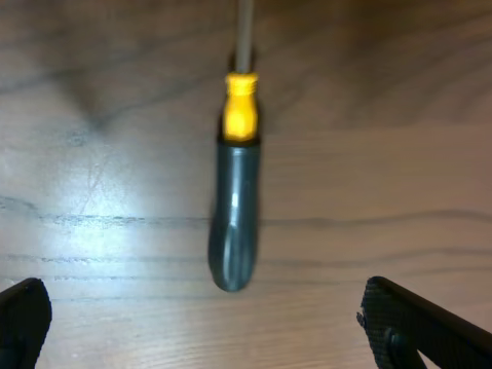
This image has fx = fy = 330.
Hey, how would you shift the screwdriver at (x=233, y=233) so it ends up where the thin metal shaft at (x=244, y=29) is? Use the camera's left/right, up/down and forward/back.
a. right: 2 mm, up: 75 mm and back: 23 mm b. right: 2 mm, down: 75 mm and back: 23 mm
a. right: 2 mm, up: 75 mm and back: 23 mm
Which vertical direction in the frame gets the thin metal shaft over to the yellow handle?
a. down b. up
a. down
